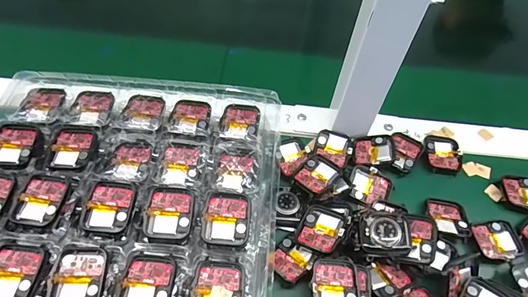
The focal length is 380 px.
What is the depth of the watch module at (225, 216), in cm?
30.4
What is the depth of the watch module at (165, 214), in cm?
30.5
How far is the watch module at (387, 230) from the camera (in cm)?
32.0
